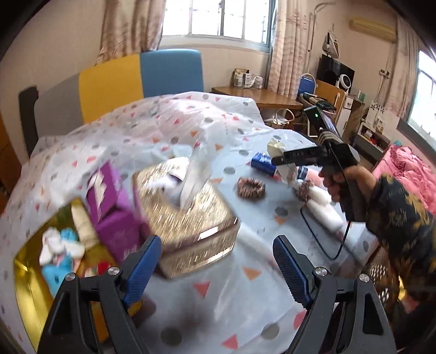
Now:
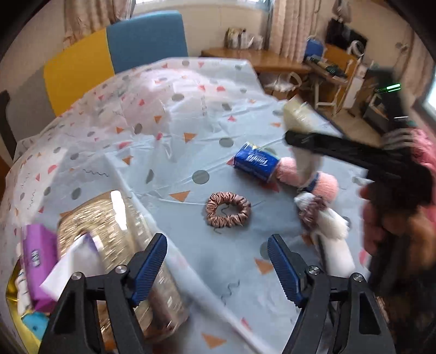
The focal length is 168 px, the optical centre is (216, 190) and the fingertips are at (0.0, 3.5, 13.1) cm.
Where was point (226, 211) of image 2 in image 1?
[250, 188]
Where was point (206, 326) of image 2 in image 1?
[246, 260]
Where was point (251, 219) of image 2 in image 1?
[266, 194]
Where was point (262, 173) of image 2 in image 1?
[270, 168]
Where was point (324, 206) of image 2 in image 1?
[311, 185]
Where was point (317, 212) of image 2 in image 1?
[307, 187]
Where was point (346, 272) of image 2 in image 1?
[334, 225]
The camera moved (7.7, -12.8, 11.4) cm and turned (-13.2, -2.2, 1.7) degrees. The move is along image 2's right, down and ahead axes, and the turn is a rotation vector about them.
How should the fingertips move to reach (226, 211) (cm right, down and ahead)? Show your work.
Same point in image 1: (250, 188)
Lens distortion: small
Corrected for the turn = (250, 188) rotated by (13.2, 2.2, -1.7) degrees = (257, 147)
Disparity in y = 147 − 211 = -64 px
Pixels from centre = 147 − 190 = -43 px
Depth = (focal length × move down − pixels from centre × move ahead) ÷ disparity = (168 × (-12.8) − (-43) × 11.4) ÷ (-64) = (-2150.4 − (-490.2)) ÷ (-64) = -1660.2 ÷ (-64) = 25.9 cm
Right of the camera = (x − centre x) × depth ÷ focal length = (226 − 216) × 25.9 ÷ 168 = 1.5 cm
Down from the camera = (y − centre y) × depth ÷ focal length = (211 − 190) × 25.9 ÷ 168 = 3.2 cm
Offset = (right, down, depth) − fingertips = (1.5, 3.2, 25.9) − (0.0, 3.5, 13.1) = (1.5, -0.3, 12.8) cm
Between the fingers? no
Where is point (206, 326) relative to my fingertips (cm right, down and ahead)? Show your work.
Same point in image 1: (246, 260)
Lens distortion: too large to triangulate
Estimated depth ≈ 16.9 cm
Right of the camera ≈ -1.3 cm
Down from the camera ≈ 18.3 cm
Offset = (right, down, depth) − fingertips = (-1.3, 18.3, 16.9) − (0.0, 3.5, 13.1) = (-1.3, 14.8, 3.8) cm
Between the fingers? no
